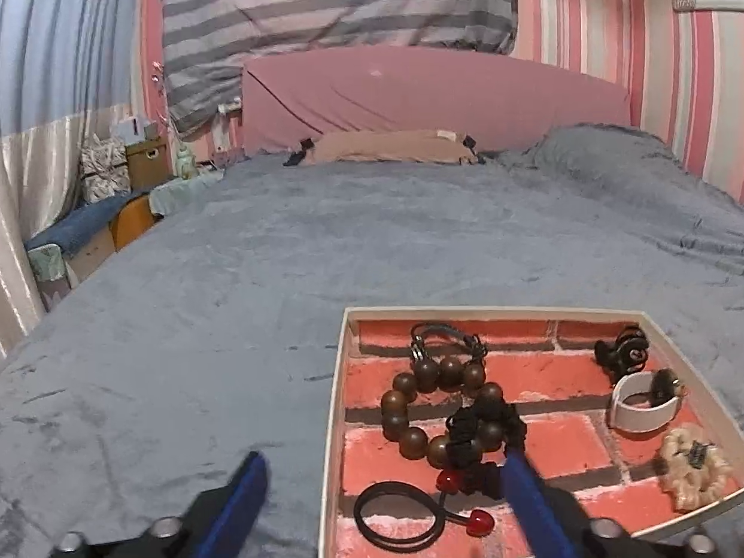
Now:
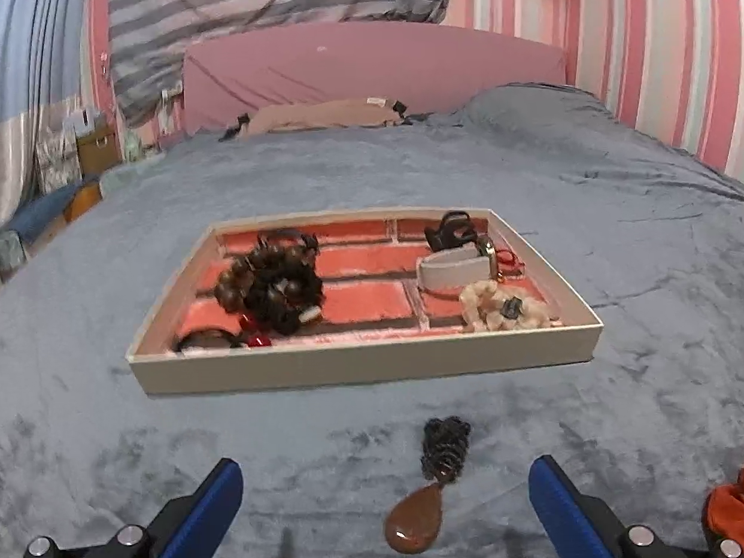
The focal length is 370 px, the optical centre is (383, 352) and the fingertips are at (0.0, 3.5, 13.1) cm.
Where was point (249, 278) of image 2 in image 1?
[417, 400]
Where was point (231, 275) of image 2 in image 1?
[399, 397]
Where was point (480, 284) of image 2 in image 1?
[675, 433]
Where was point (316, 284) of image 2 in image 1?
[523, 431]
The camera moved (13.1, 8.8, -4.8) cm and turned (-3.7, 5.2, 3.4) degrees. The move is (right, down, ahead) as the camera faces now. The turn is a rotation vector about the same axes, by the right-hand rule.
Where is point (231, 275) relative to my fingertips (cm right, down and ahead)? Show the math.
Same point in image 1: (399, 397)
Lens distortion: too large to triangulate
Depth ≈ 31.7 cm
Right of the camera ≈ -14.0 cm
Down from the camera ≈ -7.2 cm
From the fingertips = (right, down, depth) - fingertips = (-14.0, -7.2, 31.7) - (0.0, 3.5, 13.1) = (-14.0, -10.7, 18.6) cm
Would the fingertips close on that exact spot? no
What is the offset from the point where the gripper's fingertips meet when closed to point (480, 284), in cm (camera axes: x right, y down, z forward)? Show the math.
Same point in image 1: (675, 433)
Lens distortion: too large to triangulate
Depth ≈ 28.1 cm
Right of the camera ≈ 7.6 cm
Down from the camera ≈ -5.4 cm
From the fingertips = (right, down, depth) - fingertips = (7.6, -5.4, 28.1) - (0.0, 3.5, 13.1) = (7.6, -8.9, 15.0) cm
Would the fingertips close on that exact spot? no
